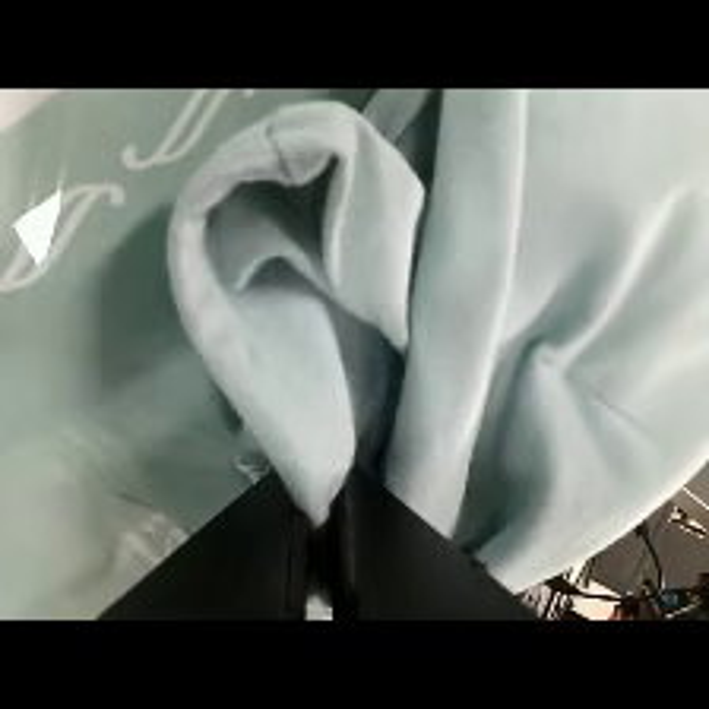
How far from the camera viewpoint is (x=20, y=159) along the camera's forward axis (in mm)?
115

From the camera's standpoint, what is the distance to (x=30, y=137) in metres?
0.12

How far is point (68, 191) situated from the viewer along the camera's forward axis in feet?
0.40

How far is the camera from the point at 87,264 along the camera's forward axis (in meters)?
0.13
